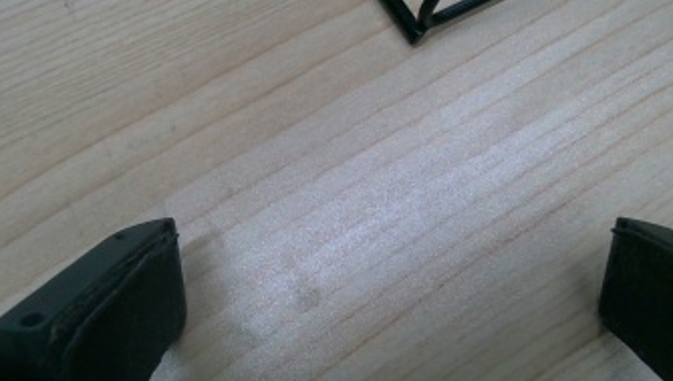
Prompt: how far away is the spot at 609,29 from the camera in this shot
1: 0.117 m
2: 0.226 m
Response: 1

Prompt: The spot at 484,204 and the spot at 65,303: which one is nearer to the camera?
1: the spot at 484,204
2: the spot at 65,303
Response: 2

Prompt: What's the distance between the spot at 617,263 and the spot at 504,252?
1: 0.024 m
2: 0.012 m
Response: 1

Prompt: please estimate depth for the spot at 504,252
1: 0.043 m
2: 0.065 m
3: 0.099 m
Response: 3

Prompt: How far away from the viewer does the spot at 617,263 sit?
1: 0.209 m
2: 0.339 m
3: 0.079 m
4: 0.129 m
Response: 3

